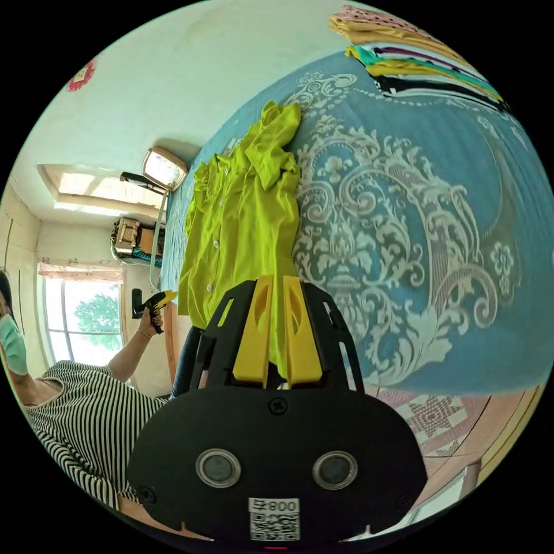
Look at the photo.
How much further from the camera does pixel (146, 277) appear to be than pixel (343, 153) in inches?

By about 106.5 in.

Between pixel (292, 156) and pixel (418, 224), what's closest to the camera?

Pixel (418, 224), I think.

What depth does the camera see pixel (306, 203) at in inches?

Maybe 11.5 in.

